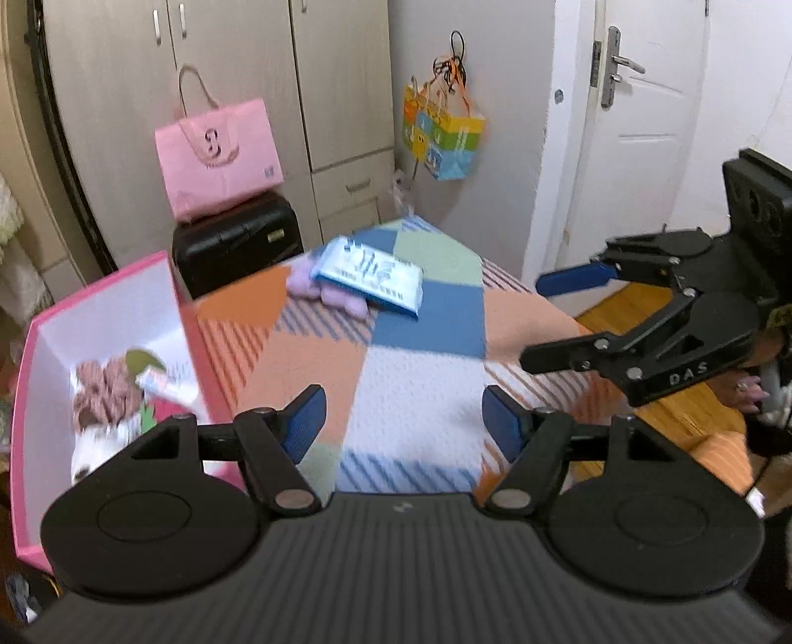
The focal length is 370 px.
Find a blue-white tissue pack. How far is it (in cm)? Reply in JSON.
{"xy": [369, 274], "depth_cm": 41.6}
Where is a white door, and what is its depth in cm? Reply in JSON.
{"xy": [638, 123], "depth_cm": 82.9}
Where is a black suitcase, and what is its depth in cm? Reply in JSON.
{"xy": [236, 242], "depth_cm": 88.0}
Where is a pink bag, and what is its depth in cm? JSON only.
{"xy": [218, 154], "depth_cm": 82.1}
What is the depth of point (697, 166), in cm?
109.9
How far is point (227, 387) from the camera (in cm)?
34.9
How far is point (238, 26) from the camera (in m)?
0.724
